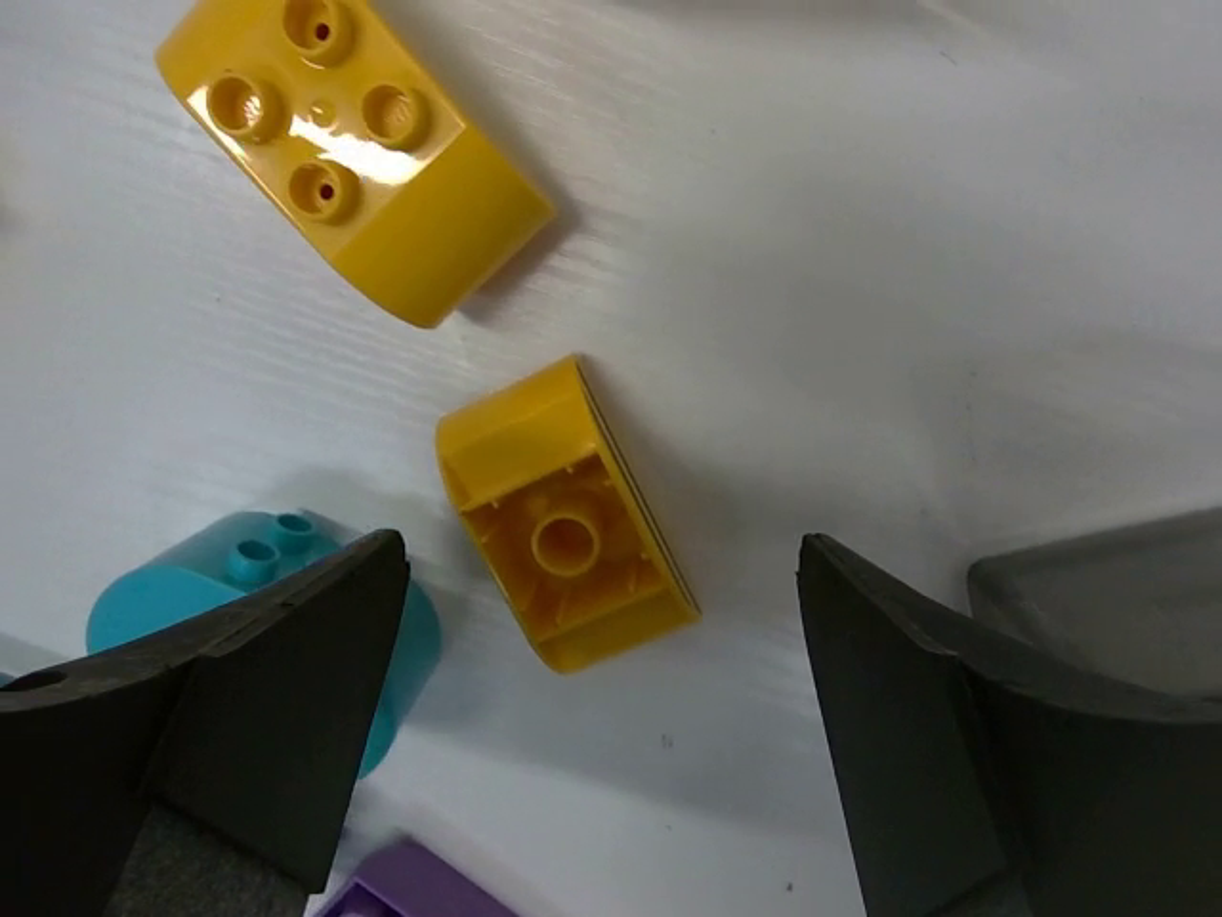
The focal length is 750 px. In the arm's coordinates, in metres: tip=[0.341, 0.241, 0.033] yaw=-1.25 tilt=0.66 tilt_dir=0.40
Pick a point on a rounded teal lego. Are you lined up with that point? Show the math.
Rounded teal lego: pixel (243, 553)
Where the gripper would land, going straight down: (598, 549)
Offset right in the picture ≈ -0.072 m
Offset up in the picture ≈ -0.001 m
Picture right, in the arm's axes = (cos(yaw), sin(yaw)) = (cos(-1.25), sin(-1.25)) = (0.315, -0.949)
Picture up, in the arm's axes = (-sin(yaw), cos(yaw)) = (0.949, 0.315)
Move = offset right × picture right + offset up × picture up = -0.072 × (0.315, -0.949) + (-0.001) × (0.949, 0.315) = (-0.024, 0.068) m
New position = tip + move = (0.341, 0.241) + (-0.024, 0.068) = (0.317, 0.309) m
Length of the move = √((-0.024)² + 0.068²) = 0.072 m
Lined up (within 0.02 m)? 0.072 ≥ 0.02, so no
